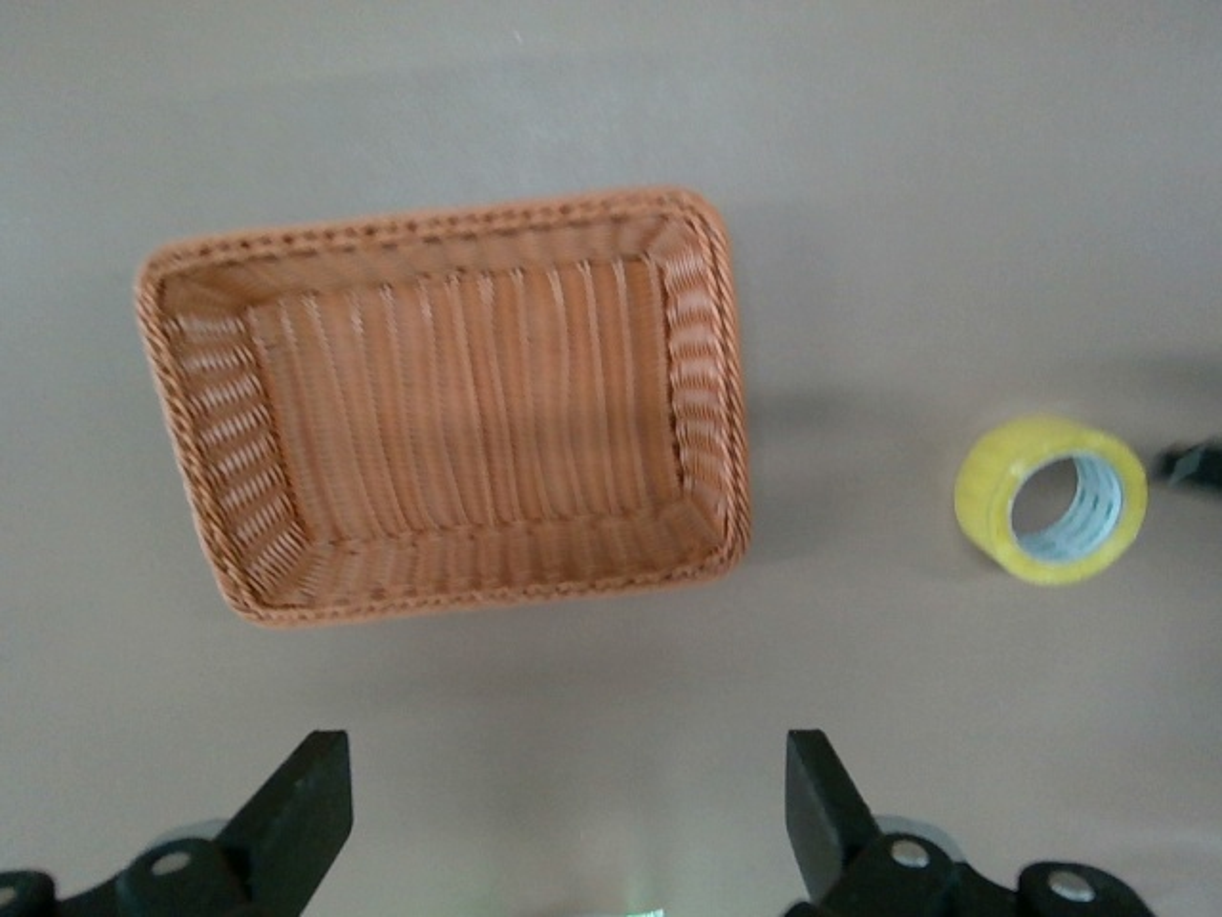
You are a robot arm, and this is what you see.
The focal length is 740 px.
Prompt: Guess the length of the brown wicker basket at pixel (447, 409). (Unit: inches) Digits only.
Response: 13.3

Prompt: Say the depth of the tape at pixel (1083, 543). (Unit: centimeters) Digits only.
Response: 51.5

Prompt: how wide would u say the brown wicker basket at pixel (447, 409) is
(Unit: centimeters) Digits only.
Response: 24.1

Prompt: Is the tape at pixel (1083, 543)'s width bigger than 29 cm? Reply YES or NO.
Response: NO

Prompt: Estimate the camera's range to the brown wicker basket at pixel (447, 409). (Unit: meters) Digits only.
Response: 0.497

